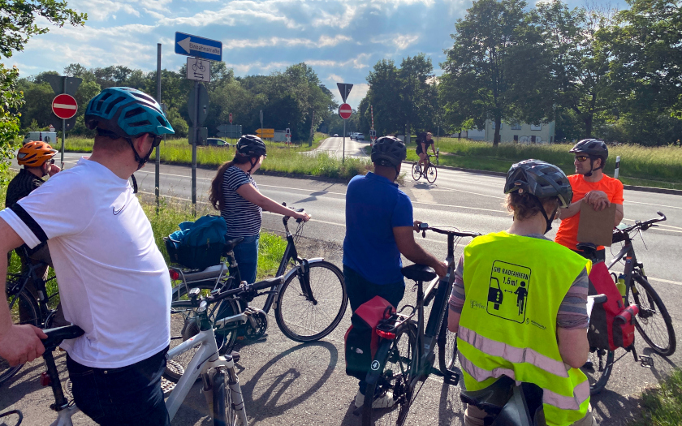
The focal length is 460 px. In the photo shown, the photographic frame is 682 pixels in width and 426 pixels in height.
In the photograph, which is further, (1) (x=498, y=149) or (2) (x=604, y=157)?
(1) (x=498, y=149)

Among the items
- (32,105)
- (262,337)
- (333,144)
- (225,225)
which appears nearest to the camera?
(225,225)

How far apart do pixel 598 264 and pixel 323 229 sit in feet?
22.4

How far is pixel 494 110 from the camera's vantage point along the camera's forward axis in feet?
127

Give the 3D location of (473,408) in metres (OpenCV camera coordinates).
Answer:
(0.61, 0.89, 2.09)

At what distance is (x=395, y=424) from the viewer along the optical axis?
300 centimetres

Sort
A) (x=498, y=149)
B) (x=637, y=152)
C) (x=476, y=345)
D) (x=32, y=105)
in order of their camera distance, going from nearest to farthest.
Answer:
(x=476, y=345) → (x=637, y=152) → (x=498, y=149) → (x=32, y=105)

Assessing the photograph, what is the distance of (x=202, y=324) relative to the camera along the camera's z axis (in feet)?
7.92

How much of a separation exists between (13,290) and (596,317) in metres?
4.22

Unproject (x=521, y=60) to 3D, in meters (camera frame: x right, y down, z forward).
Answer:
(13.46, -11.37, 34.12)

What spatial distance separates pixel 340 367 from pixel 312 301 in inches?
32.2

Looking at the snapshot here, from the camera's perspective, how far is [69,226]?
1462 millimetres

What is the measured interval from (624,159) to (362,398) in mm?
24454

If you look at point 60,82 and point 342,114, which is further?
point 342,114

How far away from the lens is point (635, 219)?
10.4 m

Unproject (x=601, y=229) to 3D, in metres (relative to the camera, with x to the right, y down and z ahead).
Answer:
(2.03, 0.13, 3.57)

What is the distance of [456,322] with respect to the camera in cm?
212

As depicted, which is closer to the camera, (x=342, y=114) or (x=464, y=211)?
(x=464, y=211)

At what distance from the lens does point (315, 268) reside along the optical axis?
4.52 m

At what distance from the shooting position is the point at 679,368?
369 centimetres

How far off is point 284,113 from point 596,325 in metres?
73.3

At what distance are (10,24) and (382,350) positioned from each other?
751cm

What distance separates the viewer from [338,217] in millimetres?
10609
